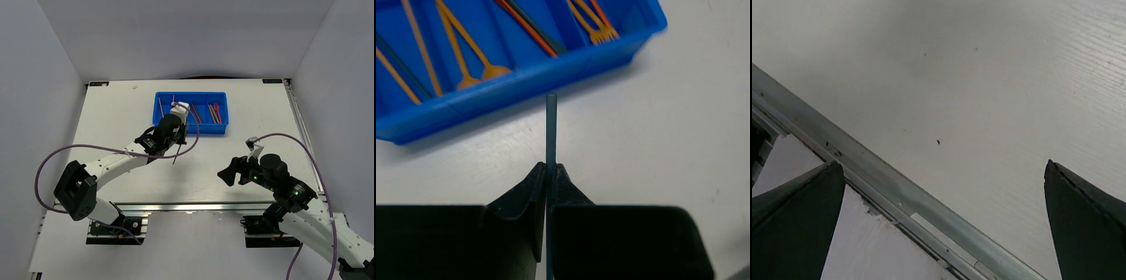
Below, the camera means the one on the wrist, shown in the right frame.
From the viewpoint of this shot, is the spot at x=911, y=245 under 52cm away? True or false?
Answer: True.
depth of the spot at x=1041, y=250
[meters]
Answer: About 0.279m.
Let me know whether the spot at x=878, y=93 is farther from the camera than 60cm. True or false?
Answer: False.
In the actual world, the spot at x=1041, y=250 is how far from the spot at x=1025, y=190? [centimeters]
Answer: Looks like 4.6cm.
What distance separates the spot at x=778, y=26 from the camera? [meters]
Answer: The depth is 0.483m.
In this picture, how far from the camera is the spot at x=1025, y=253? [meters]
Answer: It's roughly 0.286m from the lens.
